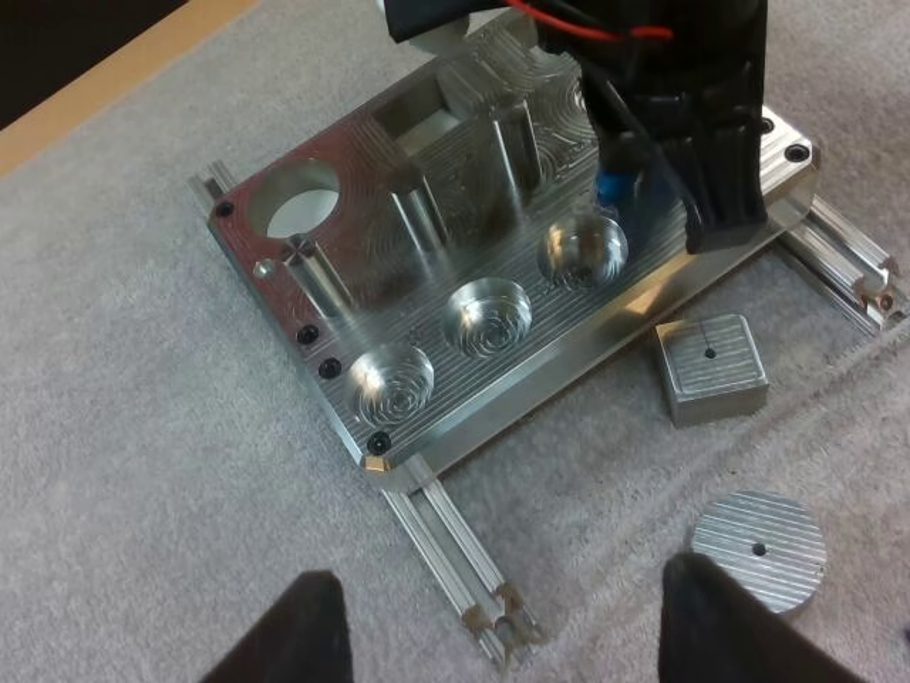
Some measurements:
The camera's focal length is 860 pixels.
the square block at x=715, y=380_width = 4.1 cm.
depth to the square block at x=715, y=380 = 37.4 cm.
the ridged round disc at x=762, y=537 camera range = 34.1 cm.
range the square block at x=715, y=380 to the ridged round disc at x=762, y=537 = 6.9 cm.
